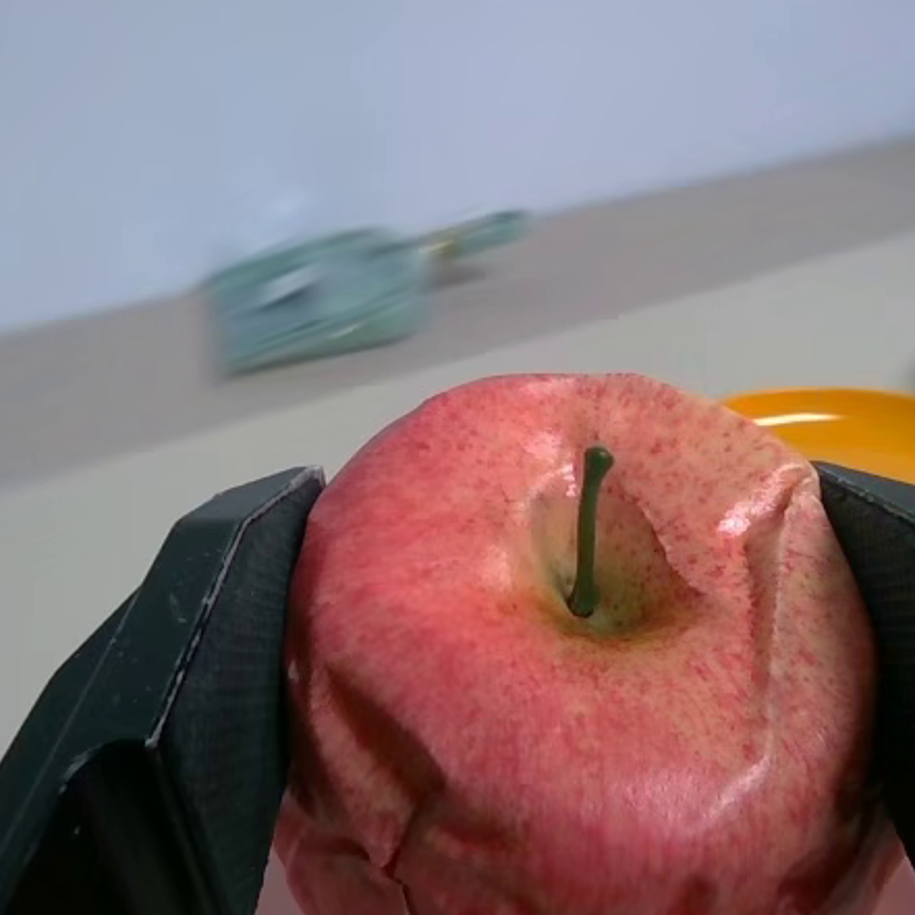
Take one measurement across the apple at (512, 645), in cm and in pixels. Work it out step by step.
Real size ≈ 5.6 cm
Edge pixels: (287, 645), (872, 645)
Size in the image = 872 - 287 = 585 px
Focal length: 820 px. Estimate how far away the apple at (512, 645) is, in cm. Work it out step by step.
Distance = focal length × real size / size in the image = 820 × 5.6 / 585 = 7.8 cm
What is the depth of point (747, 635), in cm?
7.5
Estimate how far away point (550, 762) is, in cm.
6.4
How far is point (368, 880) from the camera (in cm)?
7.2
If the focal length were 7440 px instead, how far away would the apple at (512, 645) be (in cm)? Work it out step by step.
Distance = focal length × real size / size in the image = 7440 × 5.6 / 585 = 71.2 cm
